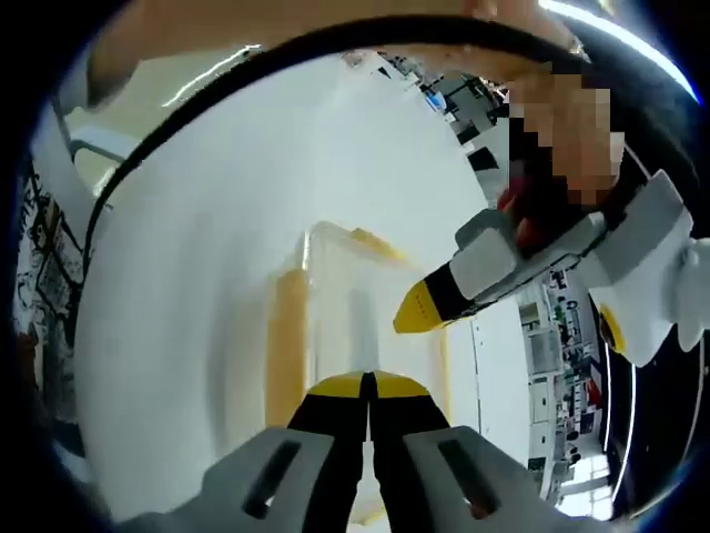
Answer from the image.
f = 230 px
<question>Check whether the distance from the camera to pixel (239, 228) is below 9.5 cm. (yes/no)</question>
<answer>No.</answer>
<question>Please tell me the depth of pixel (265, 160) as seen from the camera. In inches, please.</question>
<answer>Its depth is about 8.9 in.</answer>
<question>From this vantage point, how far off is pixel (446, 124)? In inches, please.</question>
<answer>54.1 in or so.</answer>
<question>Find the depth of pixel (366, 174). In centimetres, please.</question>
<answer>Close to 35.5 cm.</answer>
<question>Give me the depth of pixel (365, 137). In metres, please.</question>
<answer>Roughly 0.408 m from the viewpoint.</answer>
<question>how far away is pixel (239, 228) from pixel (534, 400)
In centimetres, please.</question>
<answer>roughly 240.7 cm</answer>
